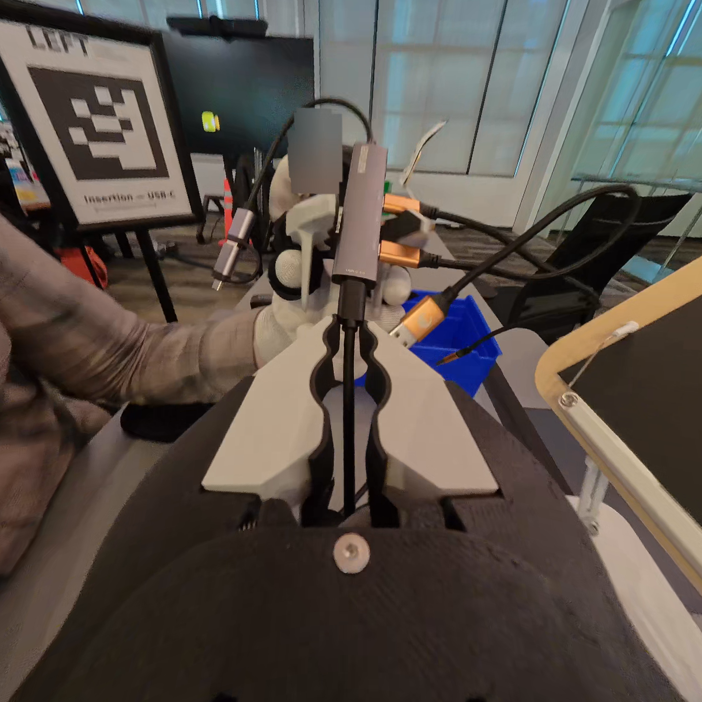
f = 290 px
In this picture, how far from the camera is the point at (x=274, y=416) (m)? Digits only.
0.08
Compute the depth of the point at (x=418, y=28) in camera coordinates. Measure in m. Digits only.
3.65
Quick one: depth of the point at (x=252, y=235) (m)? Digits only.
2.12
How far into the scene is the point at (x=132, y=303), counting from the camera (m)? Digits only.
2.28
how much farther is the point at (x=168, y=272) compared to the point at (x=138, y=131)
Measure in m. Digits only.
2.29
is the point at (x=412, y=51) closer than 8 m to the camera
Yes.
